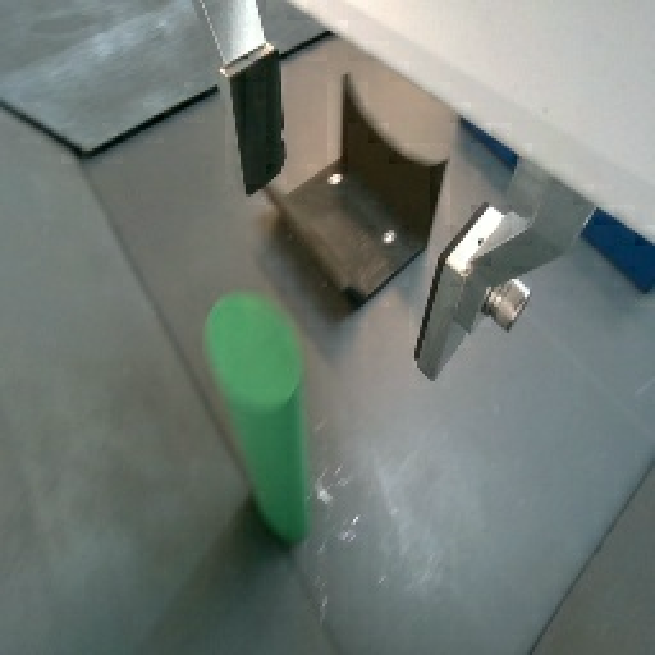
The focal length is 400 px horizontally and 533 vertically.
How far back from the lens is the surface at (193, 308)? Answer in a sentence. The depth of the surface at (193, 308) is 0.343 meters.
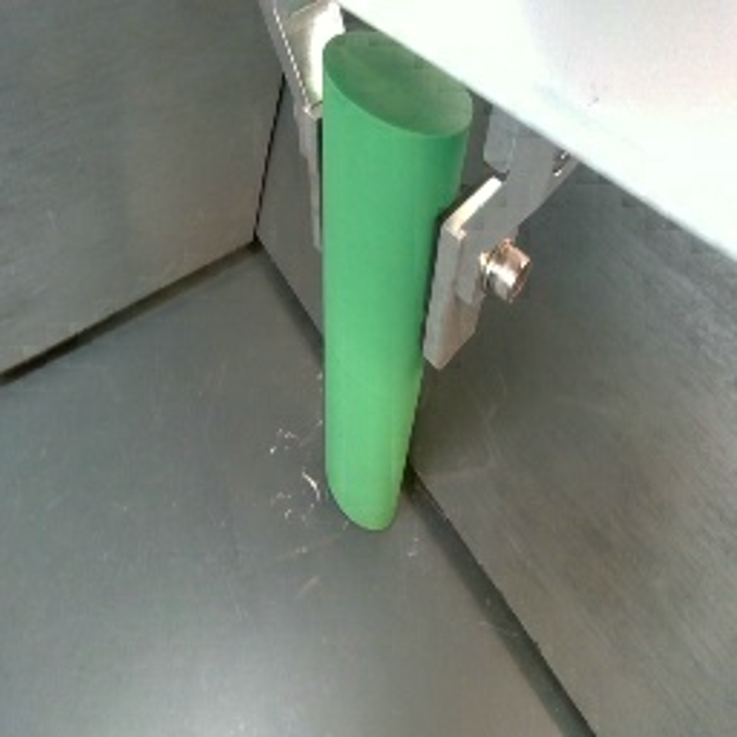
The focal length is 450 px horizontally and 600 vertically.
How far back from the lens is the surface at (735, 482)? Answer in a sentence. The depth of the surface at (735, 482) is 0.154 meters.
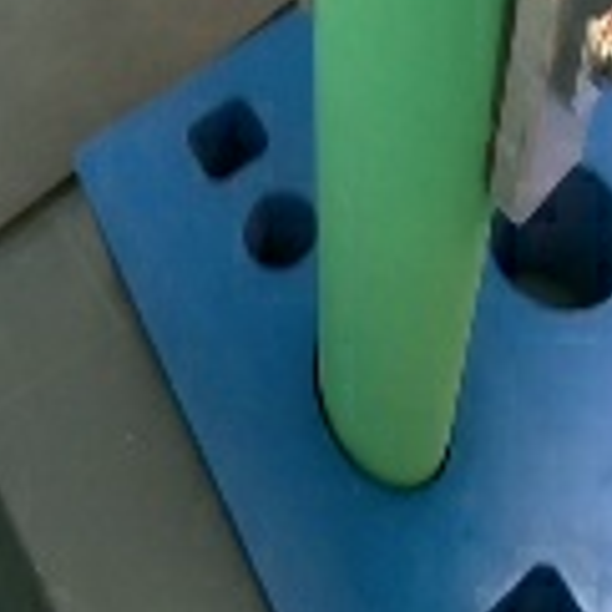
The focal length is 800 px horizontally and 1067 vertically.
How far back from the lens is the surface at (366, 518)? Answer in a sentence. The depth of the surface at (366, 518) is 0.204 meters.
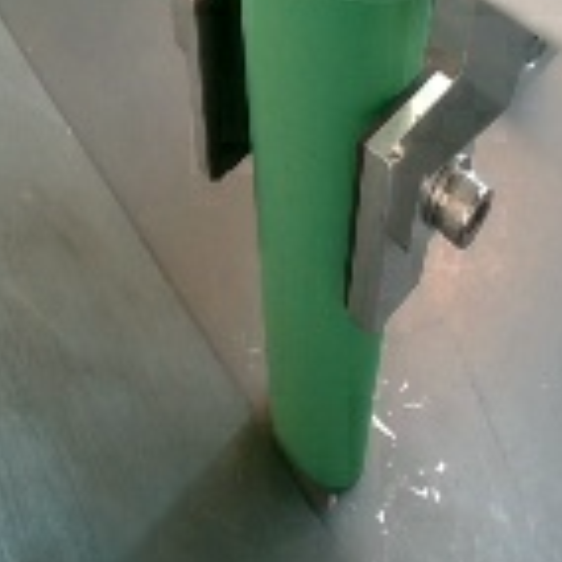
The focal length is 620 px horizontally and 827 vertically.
How far back from the lens is the surface at (314, 294)? Answer in a sentence. The depth of the surface at (314, 294) is 0.154 meters.
